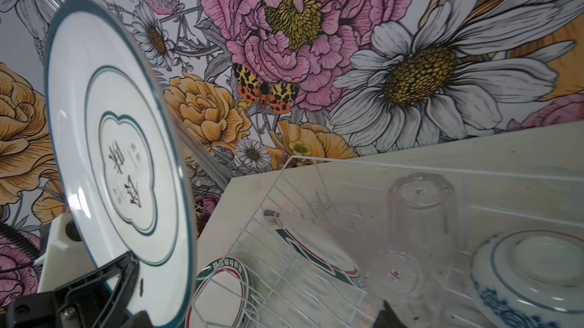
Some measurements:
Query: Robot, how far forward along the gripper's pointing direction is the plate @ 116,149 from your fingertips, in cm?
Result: 8.4cm
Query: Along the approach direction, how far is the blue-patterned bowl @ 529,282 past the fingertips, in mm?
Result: 87mm
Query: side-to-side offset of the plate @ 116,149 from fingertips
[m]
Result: 0.093m left
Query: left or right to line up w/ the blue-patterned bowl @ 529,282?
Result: right
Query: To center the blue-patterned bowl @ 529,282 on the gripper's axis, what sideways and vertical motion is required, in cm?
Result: 24.8cm right, 7.2cm down
